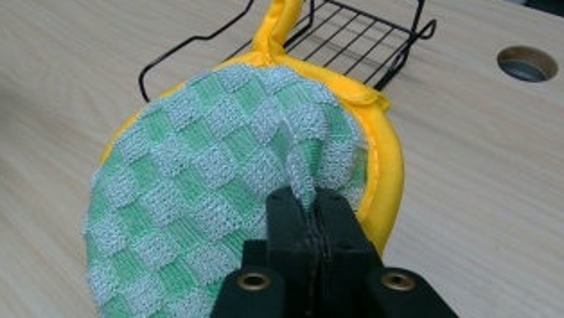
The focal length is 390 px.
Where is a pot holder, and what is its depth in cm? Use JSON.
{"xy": [270, 124], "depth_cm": 12.4}
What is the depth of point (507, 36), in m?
0.368
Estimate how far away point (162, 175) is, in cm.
13.8
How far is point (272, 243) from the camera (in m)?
0.079
